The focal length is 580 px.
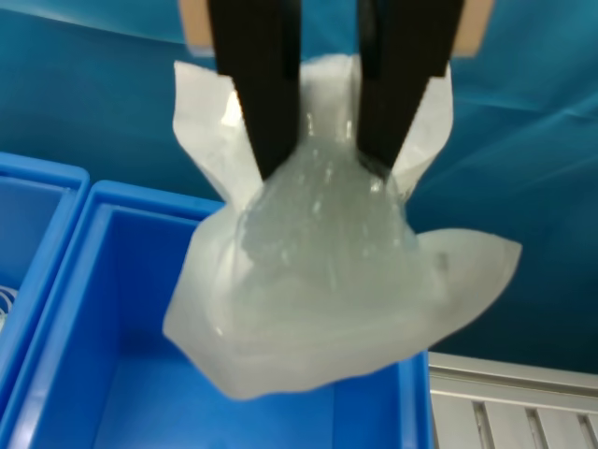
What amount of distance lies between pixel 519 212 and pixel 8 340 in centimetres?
38.6

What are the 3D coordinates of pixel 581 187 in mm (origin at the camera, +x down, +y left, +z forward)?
(-27, -214, 446)

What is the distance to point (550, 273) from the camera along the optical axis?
52.3 cm

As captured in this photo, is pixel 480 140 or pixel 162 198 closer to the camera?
pixel 162 198

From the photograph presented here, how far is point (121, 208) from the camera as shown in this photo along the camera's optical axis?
0.257m

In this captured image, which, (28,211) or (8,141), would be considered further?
(8,141)

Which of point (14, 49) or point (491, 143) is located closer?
point (14, 49)

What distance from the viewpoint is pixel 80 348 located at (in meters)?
0.242

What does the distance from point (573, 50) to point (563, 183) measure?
11.6cm

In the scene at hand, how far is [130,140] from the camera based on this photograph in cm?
43.0

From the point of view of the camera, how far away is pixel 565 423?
41.0 cm

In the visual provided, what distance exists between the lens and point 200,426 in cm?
33.5

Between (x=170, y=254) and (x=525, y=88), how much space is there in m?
0.258

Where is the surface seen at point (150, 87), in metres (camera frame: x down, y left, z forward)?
(-0.093, 0.103, 0.396)

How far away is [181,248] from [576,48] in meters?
0.272

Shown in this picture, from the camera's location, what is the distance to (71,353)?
0.741 ft

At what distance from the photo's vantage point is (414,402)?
233 mm

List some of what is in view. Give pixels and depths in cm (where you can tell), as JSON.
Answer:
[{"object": "open blue bin", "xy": [112, 354], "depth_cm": 32.4}, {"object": "cotton packet", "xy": [328, 280]}]
